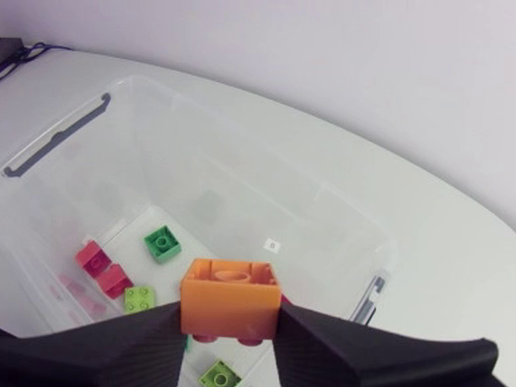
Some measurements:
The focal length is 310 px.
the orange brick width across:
30 millimeters
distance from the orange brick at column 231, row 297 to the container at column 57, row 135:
233 millimeters
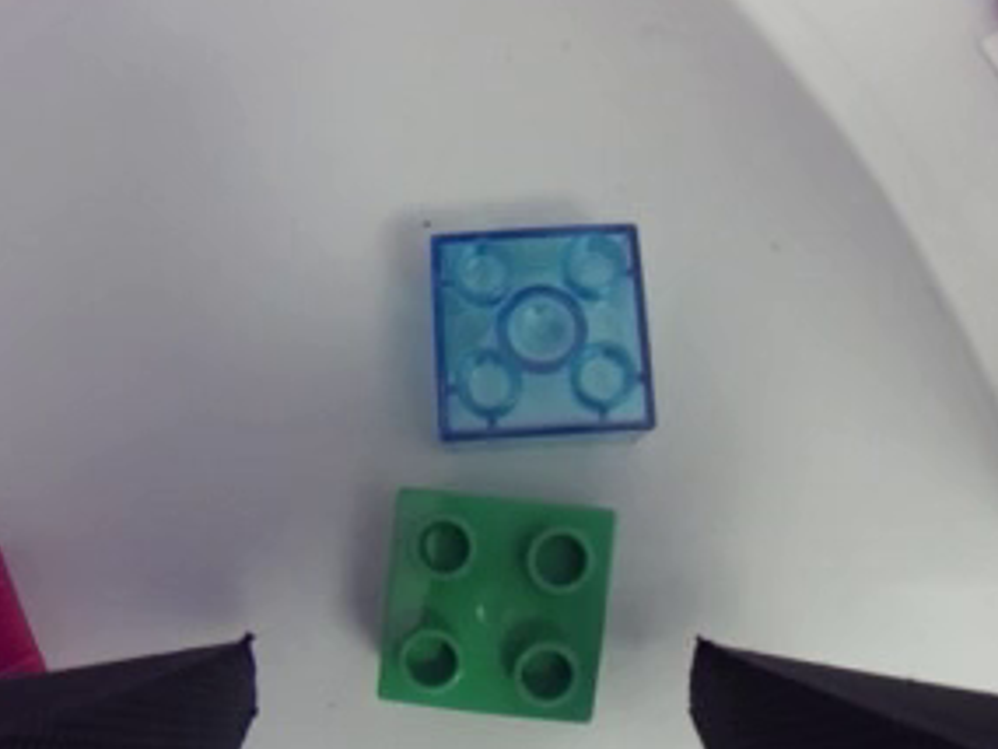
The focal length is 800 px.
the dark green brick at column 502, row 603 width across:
31 millimeters
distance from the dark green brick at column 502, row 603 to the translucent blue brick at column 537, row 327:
40 millimeters
